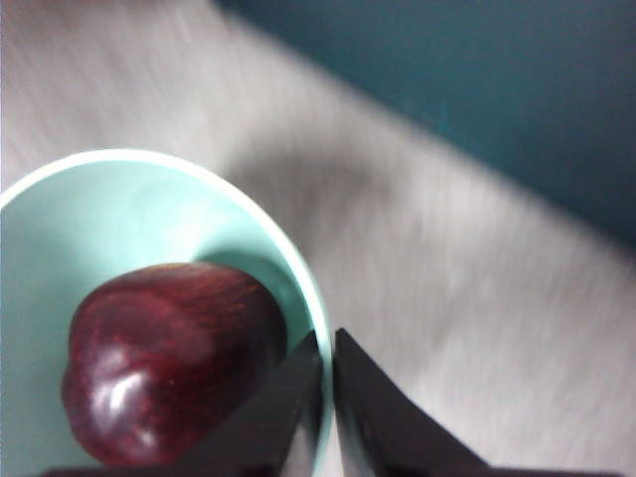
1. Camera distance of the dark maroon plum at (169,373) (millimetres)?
111 mm
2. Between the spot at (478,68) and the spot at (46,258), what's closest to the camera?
the spot at (46,258)
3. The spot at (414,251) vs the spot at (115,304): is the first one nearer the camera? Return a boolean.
false
